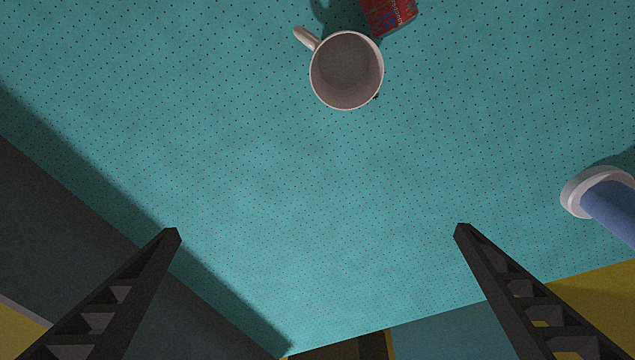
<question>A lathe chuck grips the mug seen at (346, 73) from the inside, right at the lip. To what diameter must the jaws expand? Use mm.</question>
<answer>74</answer>
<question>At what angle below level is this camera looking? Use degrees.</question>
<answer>59</answer>
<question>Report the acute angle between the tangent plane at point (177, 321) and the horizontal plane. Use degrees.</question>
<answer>90</answer>
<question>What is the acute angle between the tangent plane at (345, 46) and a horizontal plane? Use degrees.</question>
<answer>0</answer>
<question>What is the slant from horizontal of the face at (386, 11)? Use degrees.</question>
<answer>18</answer>
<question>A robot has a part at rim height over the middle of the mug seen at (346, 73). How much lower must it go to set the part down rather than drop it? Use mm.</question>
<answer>83</answer>
